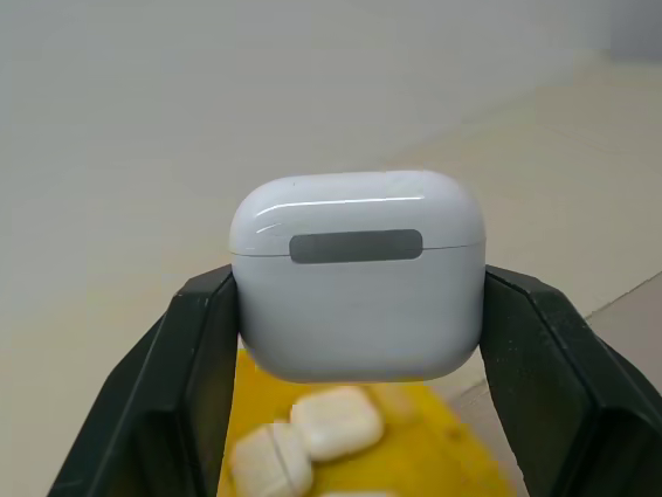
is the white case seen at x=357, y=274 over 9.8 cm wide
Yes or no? No
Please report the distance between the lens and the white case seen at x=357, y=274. 8.6 cm
